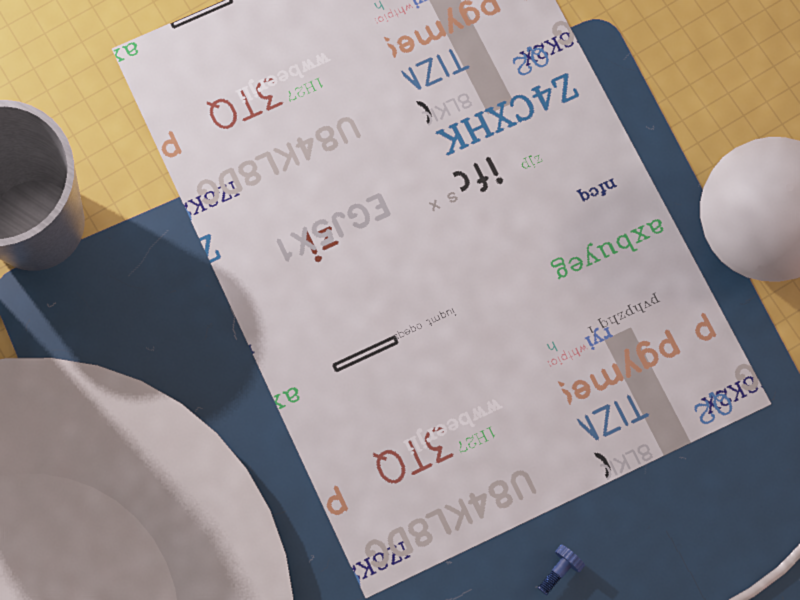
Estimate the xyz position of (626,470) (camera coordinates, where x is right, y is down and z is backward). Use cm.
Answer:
(10.5, 7.9, -77.9)

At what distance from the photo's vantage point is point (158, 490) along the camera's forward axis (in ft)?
2.521

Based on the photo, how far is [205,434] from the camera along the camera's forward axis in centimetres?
76.9

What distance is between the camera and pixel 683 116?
0.822 metres

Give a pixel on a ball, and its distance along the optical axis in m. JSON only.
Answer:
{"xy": [756, 209], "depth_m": 0.745}

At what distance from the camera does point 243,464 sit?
78.1 centimetres

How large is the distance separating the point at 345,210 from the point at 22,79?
0.570 ft

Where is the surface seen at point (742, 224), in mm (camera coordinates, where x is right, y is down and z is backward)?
(153, -34, -749)

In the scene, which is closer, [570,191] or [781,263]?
[781,263]

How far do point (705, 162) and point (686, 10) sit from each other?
0.080 metres

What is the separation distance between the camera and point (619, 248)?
0.805m

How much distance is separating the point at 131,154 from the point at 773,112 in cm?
31.5

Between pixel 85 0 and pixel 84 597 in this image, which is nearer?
pixel 84 597

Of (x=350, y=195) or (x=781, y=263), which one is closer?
(x=781, y=263)

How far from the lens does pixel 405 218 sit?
0.809 m

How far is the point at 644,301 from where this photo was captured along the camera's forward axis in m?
0.799

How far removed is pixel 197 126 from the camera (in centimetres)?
82.0

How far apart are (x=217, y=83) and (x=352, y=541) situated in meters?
0.234
